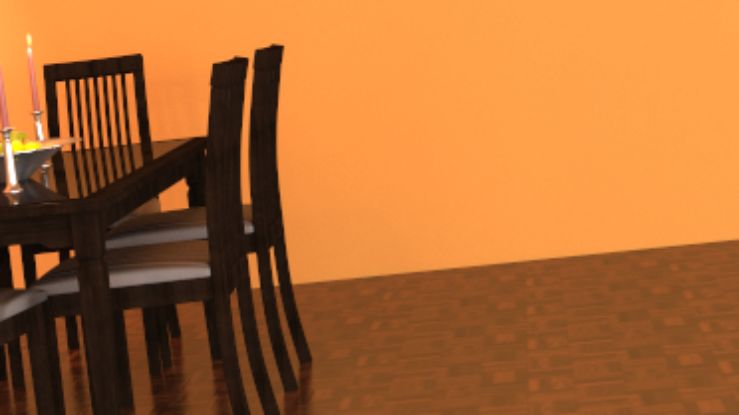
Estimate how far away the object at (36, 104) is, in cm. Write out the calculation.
Opposite edges: (28, 34), (42, 143)
Physical size ≈ 26.6 cm
Apparent size = √((42 − 28)² + (143 − 34)²) = 110 px
Focal length ≈ 1760 px
Depth = focal length × physical size / apparent size = 1760 × 26.6 / 110 = 425.6 cm
